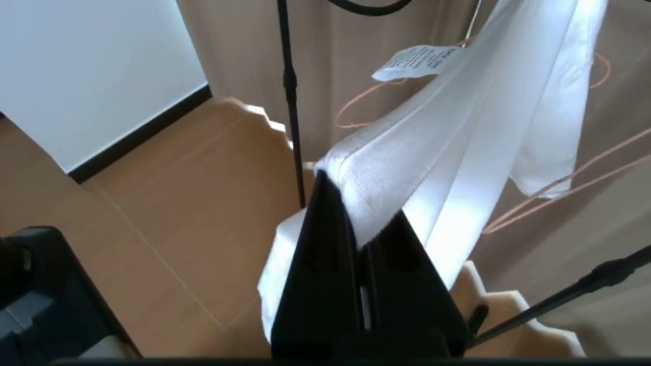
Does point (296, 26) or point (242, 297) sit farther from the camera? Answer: Point (242, 297).
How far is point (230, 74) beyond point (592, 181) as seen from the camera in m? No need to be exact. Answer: 1.0 metres.
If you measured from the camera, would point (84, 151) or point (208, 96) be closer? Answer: Point (84, 151).
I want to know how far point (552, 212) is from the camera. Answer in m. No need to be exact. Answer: 0.8 metres.
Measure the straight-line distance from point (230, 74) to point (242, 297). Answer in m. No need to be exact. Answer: 1.1 metres.
